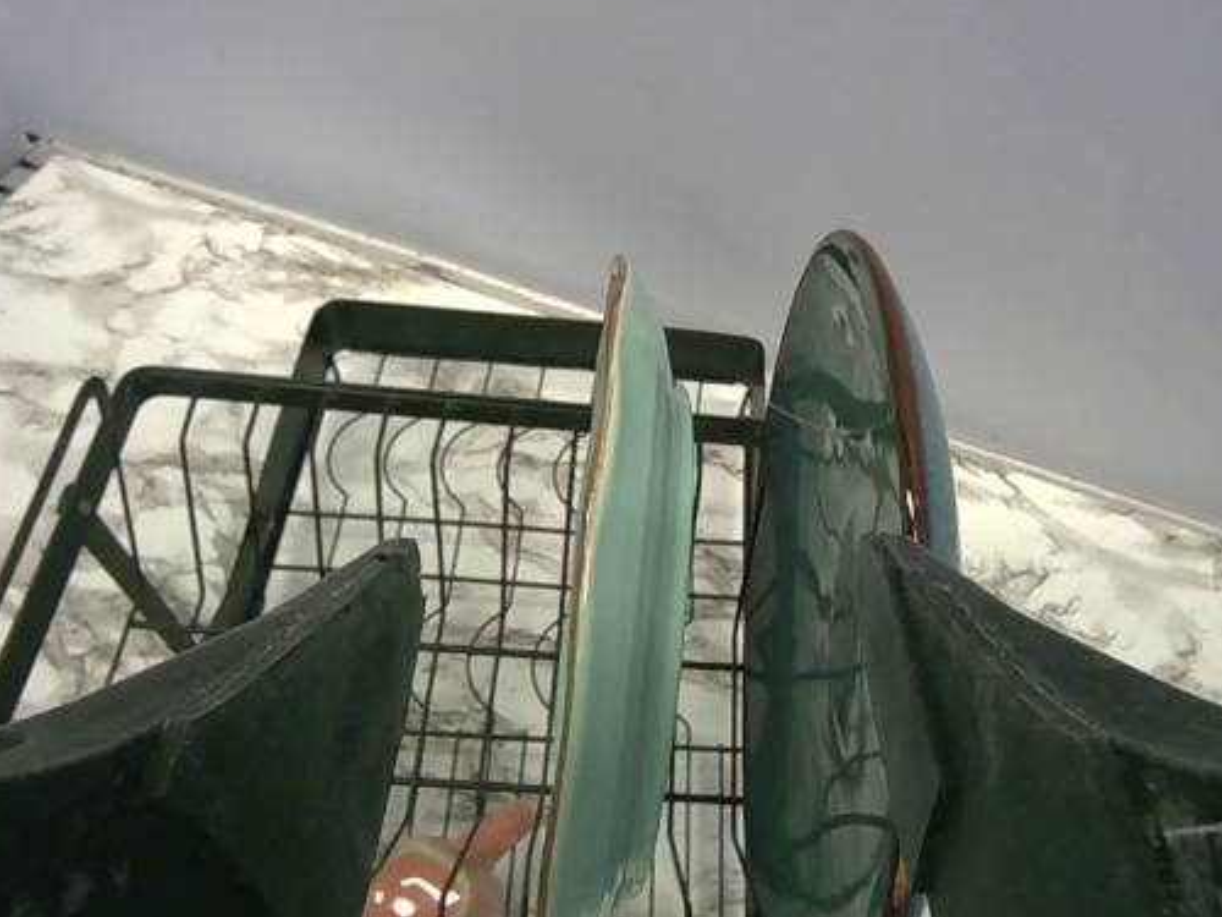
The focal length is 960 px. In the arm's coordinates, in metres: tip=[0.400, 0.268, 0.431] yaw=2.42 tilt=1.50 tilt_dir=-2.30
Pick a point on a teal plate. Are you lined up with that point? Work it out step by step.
Teal plate: pixel (621, 634)
Where the gripper would land if lowered vertically: (628, 661)
Gap right in the picture ≈ -0.002 m
Gap up in the picture ≈ 0.005 m
Picture right, in the arm's axes = (cos(yaw), sin(yaw)) = (cos(2.42), sin(2.42)) = (-0.751, 0.661)
Picture up, in the arm's axes = (-sin(yaw), cos(yaw)) = (-0.661, -0.751)
Move = gap right · picture right + gap up · picture up = -0.002 · (-0.751, 0.661) + 0.005 · (-0.661, -0.751) = (-0.002, -0.005) m
Target = tip + move = (0.400, 0.268) + (-0.002, -0.005) = (0.398, 0.263) m
Distance to move = √((-0.002)² + (-0.005)²) = 0.005 m
Lined up (within 0.02 m)? 0.005 < 0.02, so yes
